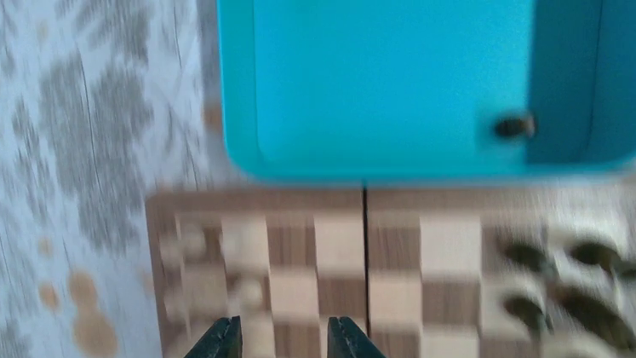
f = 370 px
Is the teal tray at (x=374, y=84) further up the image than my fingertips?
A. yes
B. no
A.
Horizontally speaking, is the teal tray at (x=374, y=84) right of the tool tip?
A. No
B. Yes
B.
